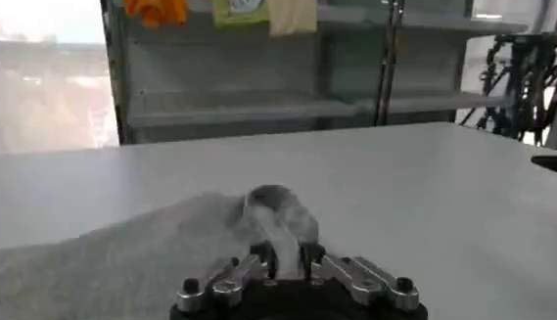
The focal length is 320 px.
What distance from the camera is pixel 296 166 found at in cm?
50.6

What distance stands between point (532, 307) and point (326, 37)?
1.507 meters

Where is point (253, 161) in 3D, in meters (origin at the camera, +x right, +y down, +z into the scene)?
(-0.041, 0.003, 0.516)

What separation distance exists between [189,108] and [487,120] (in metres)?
1.953

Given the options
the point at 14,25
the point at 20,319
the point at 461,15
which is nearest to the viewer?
the point at 20,319

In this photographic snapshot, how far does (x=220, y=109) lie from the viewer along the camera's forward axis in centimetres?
119.0

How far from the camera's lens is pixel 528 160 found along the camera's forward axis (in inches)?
23.28

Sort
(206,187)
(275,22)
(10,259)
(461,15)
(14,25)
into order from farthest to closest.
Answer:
(461,15)
(14,25)
(275,22)
(206,187)
(10,259)

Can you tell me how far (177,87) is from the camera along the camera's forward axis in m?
1.432

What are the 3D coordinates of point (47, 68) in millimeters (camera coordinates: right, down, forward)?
(-1024, -403, 1401)

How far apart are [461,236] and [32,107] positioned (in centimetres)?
173.4

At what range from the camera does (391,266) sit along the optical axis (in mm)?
283

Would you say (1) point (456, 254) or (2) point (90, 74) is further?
(2) point (90, 74)

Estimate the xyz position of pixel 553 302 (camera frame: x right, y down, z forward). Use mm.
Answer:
(211, 110, 250)

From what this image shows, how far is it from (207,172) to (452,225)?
1.044 feet

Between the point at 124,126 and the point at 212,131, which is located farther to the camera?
the point at 212,131

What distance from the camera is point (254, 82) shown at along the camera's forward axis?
1557mm

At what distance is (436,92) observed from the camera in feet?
6.094

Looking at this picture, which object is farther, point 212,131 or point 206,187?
point 212,131

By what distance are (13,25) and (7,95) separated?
0.969 feet

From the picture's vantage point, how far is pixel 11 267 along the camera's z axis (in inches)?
9.58

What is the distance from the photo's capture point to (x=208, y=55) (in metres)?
1.438

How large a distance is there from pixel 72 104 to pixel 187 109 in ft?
2.308
